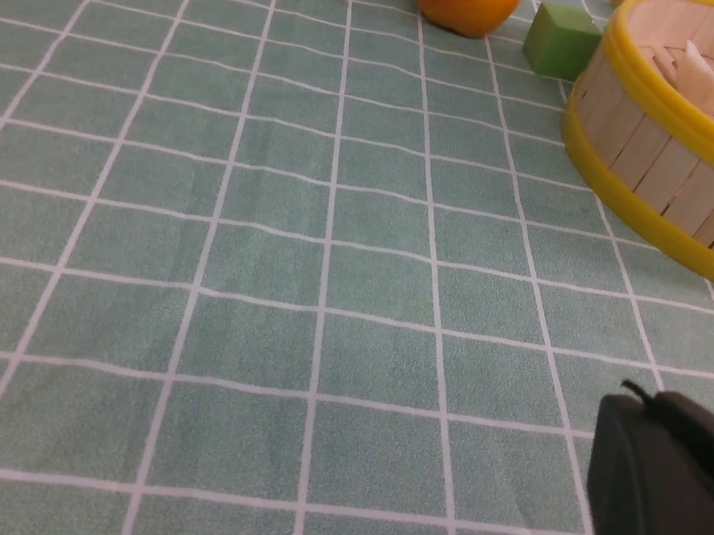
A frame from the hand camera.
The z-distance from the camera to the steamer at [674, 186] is 0.321 m.
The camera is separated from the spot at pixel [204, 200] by 0.289 m.
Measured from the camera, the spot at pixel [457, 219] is 0.319 m away.
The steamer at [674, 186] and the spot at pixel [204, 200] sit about 0.220 m from each other.
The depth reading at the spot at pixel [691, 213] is 0.320 m.
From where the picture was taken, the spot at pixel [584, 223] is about 0.339 m away.
